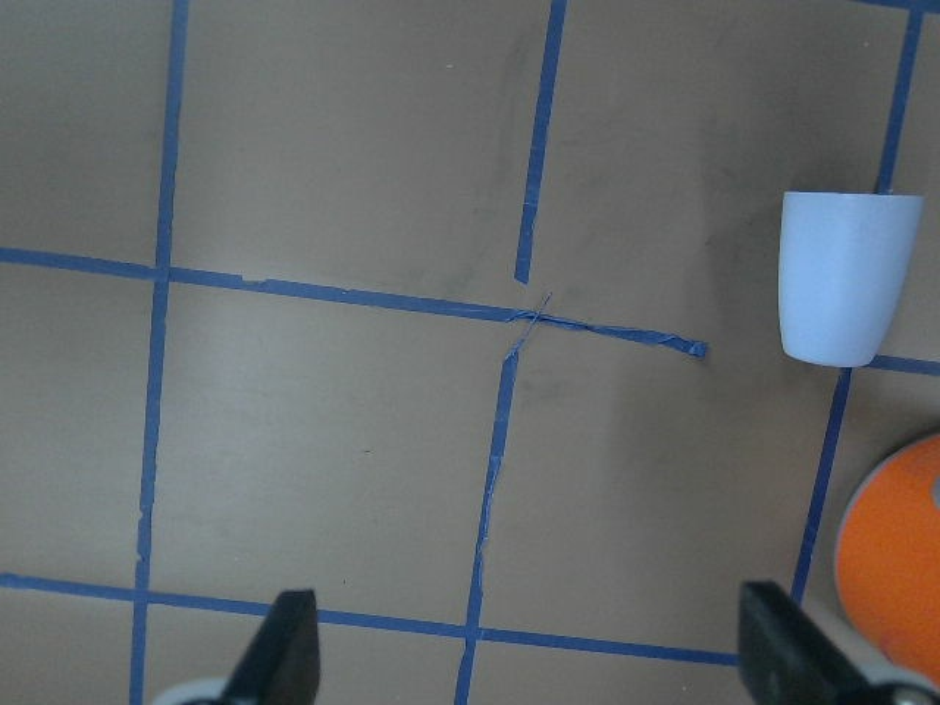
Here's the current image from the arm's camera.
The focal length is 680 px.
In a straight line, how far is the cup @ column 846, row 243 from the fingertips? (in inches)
13.6 inches.
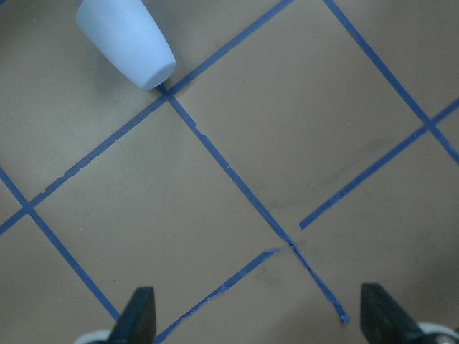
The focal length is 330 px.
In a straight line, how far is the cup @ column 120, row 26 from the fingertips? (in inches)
12.9 inches.
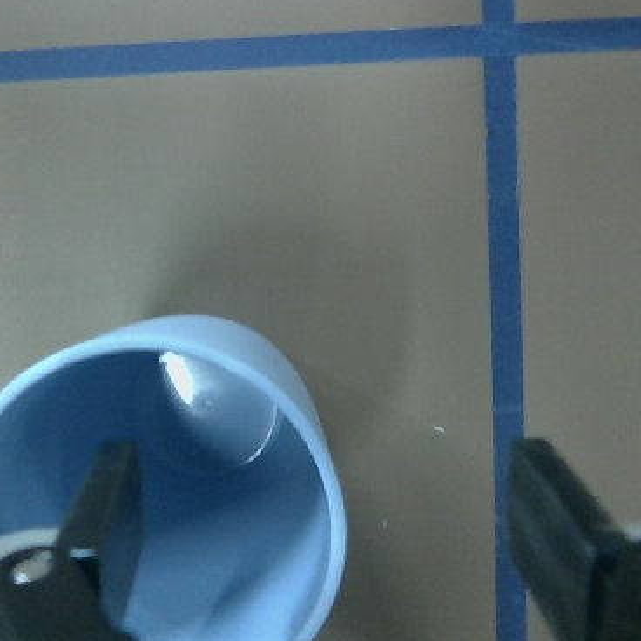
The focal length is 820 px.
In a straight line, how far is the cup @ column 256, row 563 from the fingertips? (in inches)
2.2 inches.
